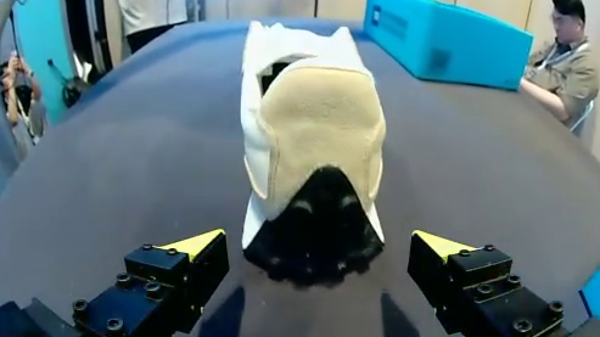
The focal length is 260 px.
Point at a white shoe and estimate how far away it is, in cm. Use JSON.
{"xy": [310, 111], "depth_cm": 9.9}
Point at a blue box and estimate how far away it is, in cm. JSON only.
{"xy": [441, 40], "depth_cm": 38.3}
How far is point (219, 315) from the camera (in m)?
0.117
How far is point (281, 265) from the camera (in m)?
0.138
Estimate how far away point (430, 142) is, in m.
0.269
